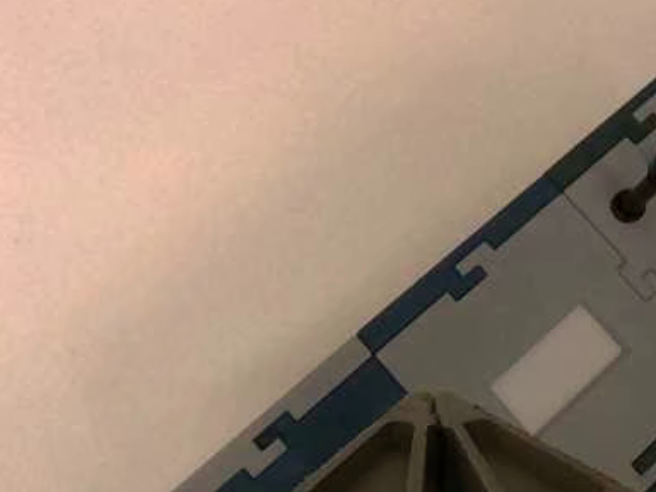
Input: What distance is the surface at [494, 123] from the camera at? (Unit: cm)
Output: The estimated depth of the surface at [494, 123] from the camera is 39.0 cm.
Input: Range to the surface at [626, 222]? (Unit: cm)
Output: The camera sees the surface at [626, 222] at a depth of 28.5 cm.
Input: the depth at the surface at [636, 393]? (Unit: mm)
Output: Looking through the camera, the surface at [636, 393] is about 269 mm away.
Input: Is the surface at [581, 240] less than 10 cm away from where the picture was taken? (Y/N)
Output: N
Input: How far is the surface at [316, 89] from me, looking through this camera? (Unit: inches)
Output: The surface at [316, 89] is at a depth of 15.6 in.
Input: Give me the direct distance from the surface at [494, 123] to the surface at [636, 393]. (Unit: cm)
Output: The surface at [494, 123] and the surface at [636, 393] sit about 17.3 cm from each other.
